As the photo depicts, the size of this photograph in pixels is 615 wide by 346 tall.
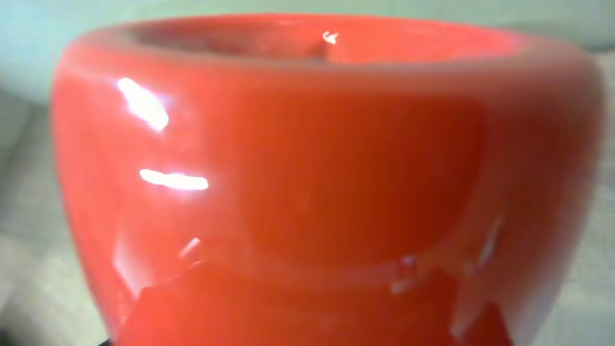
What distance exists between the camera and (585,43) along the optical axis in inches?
8.61

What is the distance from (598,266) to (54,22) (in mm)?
541

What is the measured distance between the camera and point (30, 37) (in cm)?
39.6

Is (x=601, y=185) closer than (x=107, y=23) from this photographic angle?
Yes

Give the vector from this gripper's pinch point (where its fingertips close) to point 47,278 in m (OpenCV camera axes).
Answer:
(-0.371, 0.118, 0.351)

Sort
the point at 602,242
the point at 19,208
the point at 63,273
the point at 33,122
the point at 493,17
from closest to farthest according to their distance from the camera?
the point at 602,242 < the point at 493,17 < the point at 63,273 < the point at 19,208 < the point at 33,122

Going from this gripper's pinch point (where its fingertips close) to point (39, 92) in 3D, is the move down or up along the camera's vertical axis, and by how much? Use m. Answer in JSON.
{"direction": "up", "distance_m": 0.184}

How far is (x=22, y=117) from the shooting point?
0.665m

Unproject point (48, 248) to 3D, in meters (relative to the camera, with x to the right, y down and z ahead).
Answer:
(-0.391, 0.117, 0.471)

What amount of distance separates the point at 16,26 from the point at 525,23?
53.4cm

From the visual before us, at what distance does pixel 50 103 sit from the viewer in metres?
0.622

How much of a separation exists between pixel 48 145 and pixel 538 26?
2.452ft

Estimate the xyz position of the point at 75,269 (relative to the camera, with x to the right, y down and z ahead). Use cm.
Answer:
(-31.5, 13.4, 42.4)

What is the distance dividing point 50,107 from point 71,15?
16.08 inches

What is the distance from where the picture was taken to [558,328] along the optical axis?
0.188 meters

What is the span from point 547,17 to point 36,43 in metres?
0.558

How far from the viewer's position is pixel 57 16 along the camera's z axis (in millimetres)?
339

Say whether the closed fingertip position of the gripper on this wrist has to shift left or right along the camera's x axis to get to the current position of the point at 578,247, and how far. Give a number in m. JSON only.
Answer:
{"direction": "right", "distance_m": 0.174}

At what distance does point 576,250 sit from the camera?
19.6cm

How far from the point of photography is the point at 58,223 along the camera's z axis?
0.482 metres

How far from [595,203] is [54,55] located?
2.013 feet

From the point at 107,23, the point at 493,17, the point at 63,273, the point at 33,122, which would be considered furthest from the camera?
the point at 33,122

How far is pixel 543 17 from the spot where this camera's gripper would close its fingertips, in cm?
23.9

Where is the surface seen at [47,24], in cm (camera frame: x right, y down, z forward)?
(-29.8, -17.1, 35.8)

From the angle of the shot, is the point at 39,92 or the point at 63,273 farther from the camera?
the point at 39,92

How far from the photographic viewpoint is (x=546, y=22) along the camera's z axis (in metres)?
0.209

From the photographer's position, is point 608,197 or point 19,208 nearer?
point 608,197
